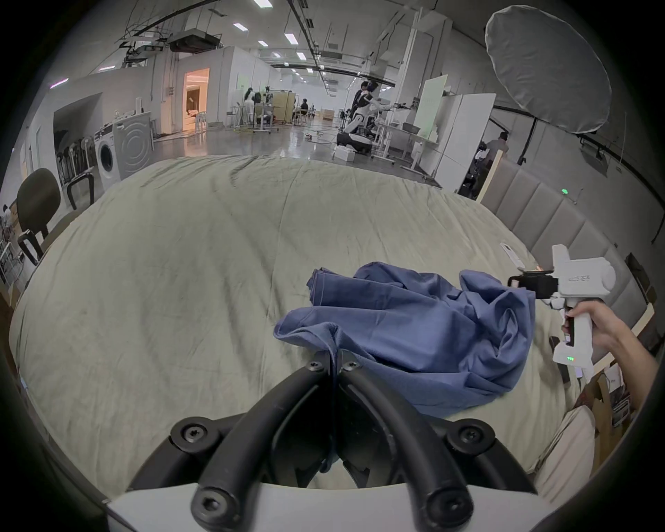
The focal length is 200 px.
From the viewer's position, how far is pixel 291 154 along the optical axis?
2668mm

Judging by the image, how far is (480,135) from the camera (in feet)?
5.61

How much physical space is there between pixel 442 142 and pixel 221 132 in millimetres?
5132

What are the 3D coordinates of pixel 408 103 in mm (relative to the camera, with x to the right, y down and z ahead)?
(2012, -4348, 3811)

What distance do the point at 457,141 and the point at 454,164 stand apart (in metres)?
0.41

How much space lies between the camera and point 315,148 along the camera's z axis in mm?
3117

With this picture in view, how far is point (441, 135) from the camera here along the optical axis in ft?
9.00

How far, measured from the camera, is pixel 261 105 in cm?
396.5

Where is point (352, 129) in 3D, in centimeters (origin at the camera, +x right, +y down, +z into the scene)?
(37.6, -260.3, 313.7)

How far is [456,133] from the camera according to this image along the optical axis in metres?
2.29

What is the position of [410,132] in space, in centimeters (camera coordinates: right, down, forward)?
(143.7, -248.6, 290.2)

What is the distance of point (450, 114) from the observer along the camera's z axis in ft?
7.83

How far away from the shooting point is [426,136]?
9.322 feet

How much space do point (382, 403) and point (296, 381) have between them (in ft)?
0.12

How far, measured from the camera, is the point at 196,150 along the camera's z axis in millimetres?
2591

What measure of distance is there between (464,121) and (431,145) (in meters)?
1.13
